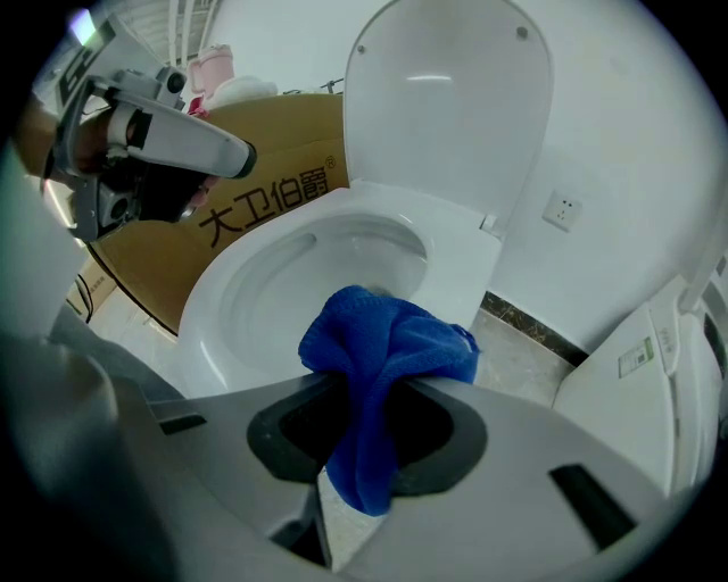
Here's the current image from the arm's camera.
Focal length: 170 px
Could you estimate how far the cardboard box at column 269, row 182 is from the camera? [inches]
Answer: 13.4
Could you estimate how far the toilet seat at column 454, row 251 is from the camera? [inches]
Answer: 8.4
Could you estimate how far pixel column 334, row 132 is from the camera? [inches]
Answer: 14.9
